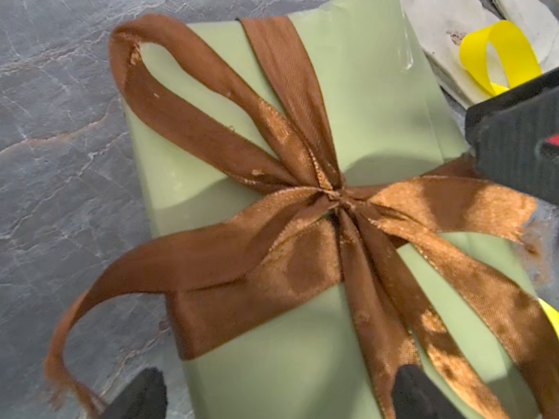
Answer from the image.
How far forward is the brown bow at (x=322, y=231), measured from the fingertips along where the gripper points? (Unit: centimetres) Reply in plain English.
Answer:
In the gripper's forward direction, the gap from the tips to the brown bow at (x=322, y=231) measures 3.3 centimetres.
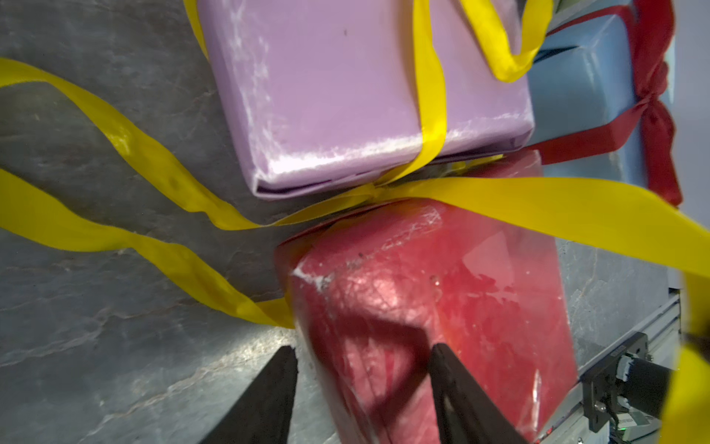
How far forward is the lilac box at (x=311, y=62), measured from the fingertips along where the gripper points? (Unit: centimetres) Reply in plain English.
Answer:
In the gripper's forward direction, the gap from the tips to the lilac box at (x=311, y=62) measures 2.1 centimetres.
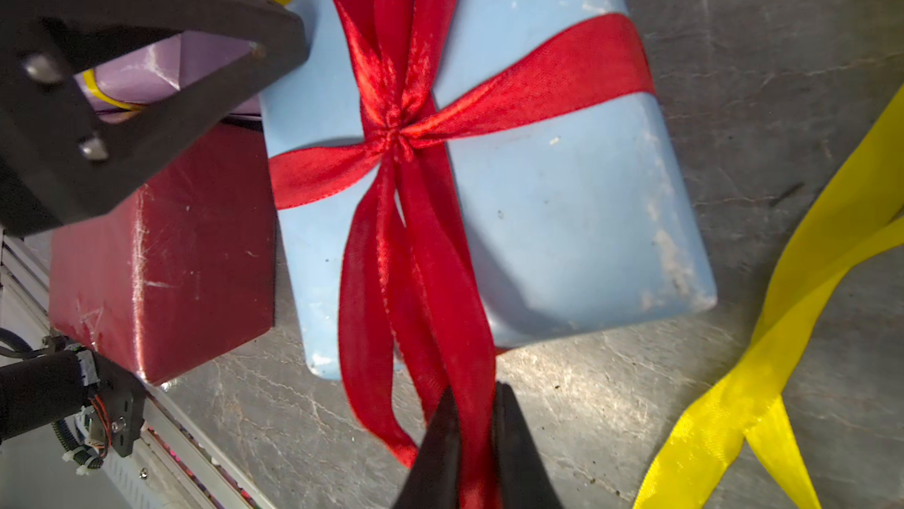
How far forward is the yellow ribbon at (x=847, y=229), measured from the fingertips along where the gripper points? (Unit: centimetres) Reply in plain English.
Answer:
In the gripper's forward direction, the gap from the tips to the yellow ribbon at (x=847, y=229) measures 4.4 centimetres.
